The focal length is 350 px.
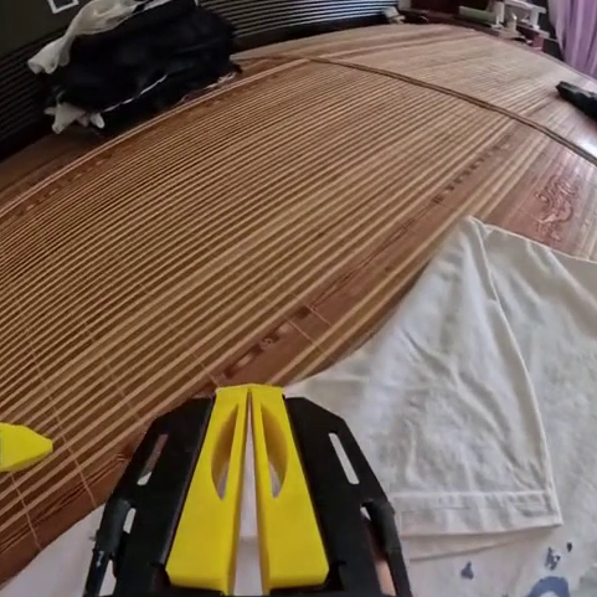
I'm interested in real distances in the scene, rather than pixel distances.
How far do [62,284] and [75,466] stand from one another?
0.216 meters

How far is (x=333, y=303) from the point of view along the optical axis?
299 mm

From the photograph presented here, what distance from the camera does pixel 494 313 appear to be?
10.65 inches

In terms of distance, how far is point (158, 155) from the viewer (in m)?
0.496

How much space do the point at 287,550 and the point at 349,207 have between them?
1.190 ft

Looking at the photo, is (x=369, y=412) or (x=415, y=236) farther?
(x=415, y=236)

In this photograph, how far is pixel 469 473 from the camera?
0.635 feet

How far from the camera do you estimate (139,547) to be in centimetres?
5.2

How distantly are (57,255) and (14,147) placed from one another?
0.779 m

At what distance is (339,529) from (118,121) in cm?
74.3

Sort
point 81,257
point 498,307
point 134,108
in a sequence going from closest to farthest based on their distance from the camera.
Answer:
point 498,307 → point 81,257 → point 134,108

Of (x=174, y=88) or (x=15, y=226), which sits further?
(x=174, y=88)

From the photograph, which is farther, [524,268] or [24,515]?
[524,268]

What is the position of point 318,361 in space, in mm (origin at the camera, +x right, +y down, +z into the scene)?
(16, 48, 264)

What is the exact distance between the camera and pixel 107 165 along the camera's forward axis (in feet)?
1.644

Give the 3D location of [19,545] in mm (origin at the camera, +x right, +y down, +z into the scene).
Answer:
(-210, 183, 164)

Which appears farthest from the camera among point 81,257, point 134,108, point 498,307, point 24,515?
point 134,108

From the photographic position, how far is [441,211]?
0.369 metres

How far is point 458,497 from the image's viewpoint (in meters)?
0.185

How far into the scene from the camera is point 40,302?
1.054 feet

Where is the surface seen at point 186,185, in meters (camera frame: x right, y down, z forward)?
(-0.143, -0.152, 0.436)

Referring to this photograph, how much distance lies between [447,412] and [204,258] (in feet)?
0.845

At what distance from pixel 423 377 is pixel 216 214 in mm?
279
